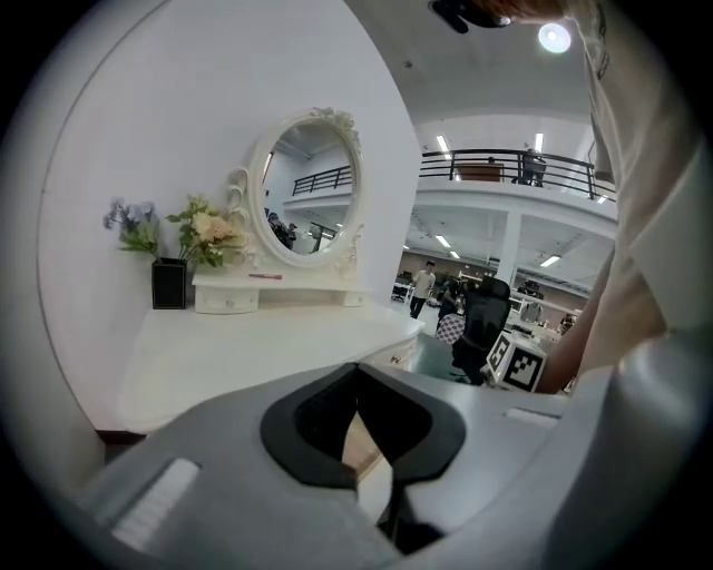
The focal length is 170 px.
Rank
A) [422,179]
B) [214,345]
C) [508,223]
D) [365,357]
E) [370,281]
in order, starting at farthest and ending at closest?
1. [422,179]
2. [508,223]
3. [370,281]
4. [365,357]
5. [214,345]

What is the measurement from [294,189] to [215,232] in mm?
362

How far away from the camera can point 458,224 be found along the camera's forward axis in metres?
4.182

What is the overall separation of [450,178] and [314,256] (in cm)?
419.3

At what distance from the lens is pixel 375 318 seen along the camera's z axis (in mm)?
728

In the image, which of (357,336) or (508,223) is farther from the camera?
(508,223)

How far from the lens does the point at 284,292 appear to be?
0.641 metres

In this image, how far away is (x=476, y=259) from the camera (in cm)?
466.6

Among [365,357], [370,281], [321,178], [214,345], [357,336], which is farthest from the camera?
[370,281]

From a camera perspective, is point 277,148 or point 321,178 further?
point 321,178

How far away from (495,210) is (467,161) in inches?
64.68

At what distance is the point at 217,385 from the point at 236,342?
0.431 feet

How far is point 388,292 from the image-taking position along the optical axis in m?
1.360

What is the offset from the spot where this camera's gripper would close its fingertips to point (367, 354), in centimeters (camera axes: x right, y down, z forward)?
(1.9, 13.4, 31.7)

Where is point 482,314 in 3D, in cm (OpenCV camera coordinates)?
(124.9, 30.3, 143.1)

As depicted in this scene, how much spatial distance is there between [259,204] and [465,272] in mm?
5779

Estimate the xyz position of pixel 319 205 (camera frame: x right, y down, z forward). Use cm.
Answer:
(-16.9, -35.3, 70.3)

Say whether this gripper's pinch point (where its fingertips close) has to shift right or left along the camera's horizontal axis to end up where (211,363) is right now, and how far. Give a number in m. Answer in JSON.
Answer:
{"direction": "left", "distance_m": 0.263}

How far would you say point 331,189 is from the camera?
0.727 metres

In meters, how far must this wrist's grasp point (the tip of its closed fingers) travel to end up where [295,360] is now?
0.271

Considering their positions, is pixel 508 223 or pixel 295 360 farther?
pixel 508 223

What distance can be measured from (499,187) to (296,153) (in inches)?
150.38

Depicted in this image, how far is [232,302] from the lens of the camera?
15.79 inches

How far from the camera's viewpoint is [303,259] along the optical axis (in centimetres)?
68.5

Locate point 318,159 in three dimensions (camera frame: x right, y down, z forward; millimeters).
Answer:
(-168, -539, 622)

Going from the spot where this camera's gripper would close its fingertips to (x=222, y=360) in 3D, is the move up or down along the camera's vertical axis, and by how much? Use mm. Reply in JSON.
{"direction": "down", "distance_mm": 86}

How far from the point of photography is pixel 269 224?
54.0 centimetres
